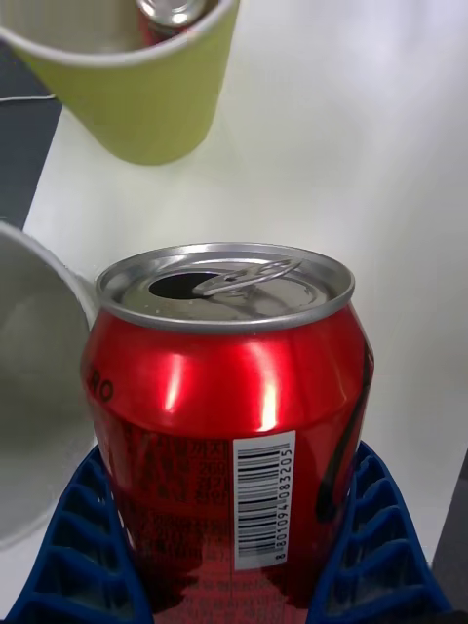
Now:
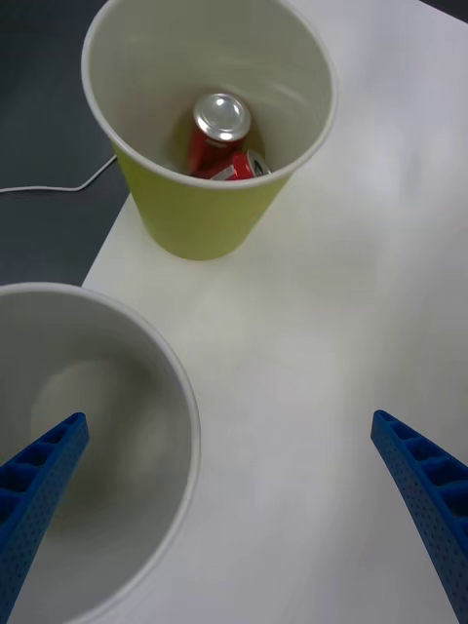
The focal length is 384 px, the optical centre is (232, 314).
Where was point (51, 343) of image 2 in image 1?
out of view
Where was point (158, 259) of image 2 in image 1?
[108, 167]
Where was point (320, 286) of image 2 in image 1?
[295, 183]
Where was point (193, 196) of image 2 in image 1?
[86, 79]
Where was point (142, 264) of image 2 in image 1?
[91, 175]
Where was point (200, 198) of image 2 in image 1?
[96, 81]
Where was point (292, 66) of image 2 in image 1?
out of view
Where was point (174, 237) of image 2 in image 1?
[109, 138]
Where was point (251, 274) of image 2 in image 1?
[214, 176]
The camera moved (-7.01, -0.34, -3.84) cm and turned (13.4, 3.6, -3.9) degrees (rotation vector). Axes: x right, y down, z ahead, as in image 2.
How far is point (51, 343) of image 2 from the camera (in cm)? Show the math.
Match in image 1: out of view, so can't triangulate
Depth by eye ≈ 39.6 cm
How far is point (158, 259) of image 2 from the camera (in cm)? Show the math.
Match in image 1: (108, 167)
Lens distortion: small
Corrected for the turn = (108, 167) rotated by (-13.4, -3.6, 3.9) degrees = (96, 253)
Disparity in x = 96 − 158 = -62 px
Pixels from centre = 96 − 232 = -136 px
Depth = (focal length × move right − pixels from centre × move ahead) ÷ disparity = (384 × (-7.01) − (-136) × (-3.84)) ÷ (-62) = (-2691.84 − 522.24) ÷ (-62) = -3214.08 ÷ (-62) = 51.8 cm
